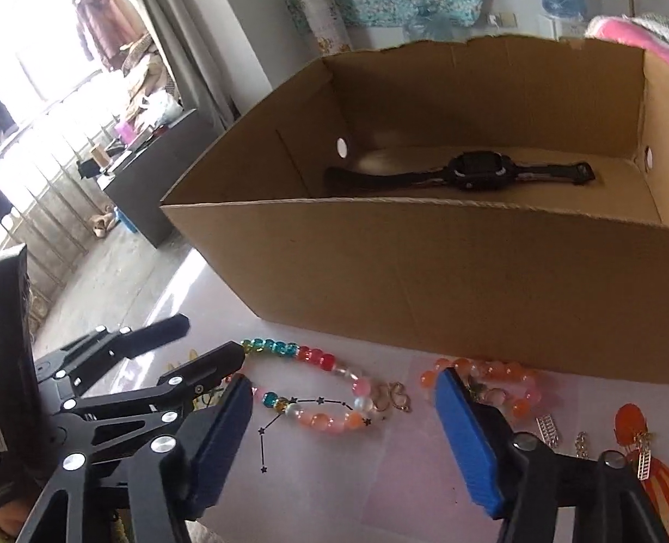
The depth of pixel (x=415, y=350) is 19 cm.
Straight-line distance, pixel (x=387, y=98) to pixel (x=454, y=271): 25 cm.
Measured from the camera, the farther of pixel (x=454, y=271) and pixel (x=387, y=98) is pixel (x=387, y=98).
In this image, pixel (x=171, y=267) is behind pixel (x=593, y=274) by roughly 116 cm.
